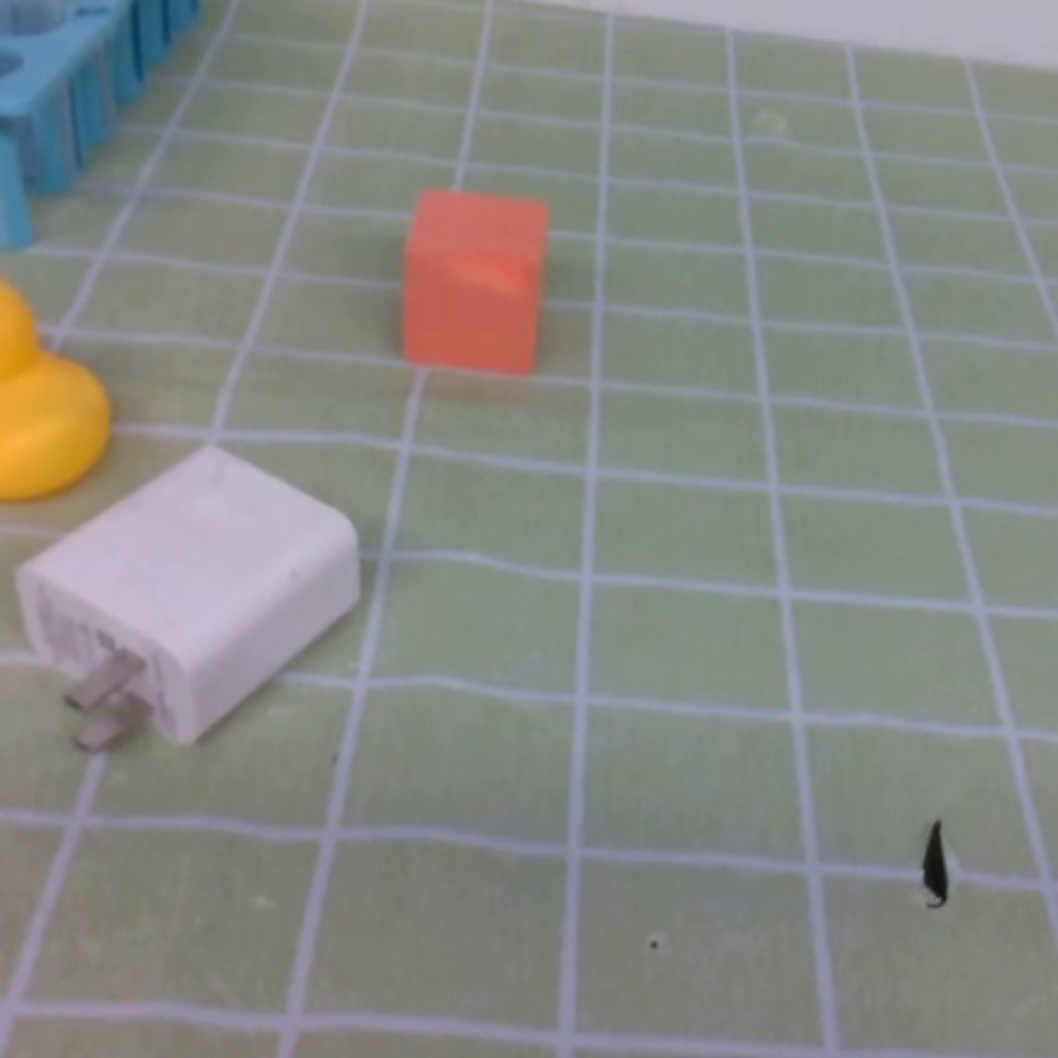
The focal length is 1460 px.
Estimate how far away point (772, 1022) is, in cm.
27.9
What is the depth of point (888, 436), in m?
0.42
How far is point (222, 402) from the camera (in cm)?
39.8
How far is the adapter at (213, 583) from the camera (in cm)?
30.7
